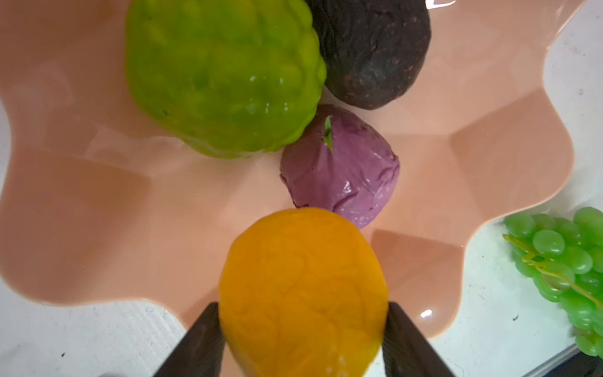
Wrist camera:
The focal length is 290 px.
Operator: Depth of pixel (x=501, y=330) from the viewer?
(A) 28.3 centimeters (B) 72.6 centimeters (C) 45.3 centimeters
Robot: (A)
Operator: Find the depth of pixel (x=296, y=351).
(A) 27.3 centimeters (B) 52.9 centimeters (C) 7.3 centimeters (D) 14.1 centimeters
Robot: (C)
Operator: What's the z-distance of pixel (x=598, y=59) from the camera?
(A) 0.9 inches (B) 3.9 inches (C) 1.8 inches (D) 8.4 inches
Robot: (D)
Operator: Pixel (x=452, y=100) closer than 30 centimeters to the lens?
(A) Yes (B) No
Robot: (A)
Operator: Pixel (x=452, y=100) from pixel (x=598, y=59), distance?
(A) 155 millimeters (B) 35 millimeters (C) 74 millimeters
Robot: (A)
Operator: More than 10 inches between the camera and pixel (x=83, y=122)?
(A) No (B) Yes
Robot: (A)
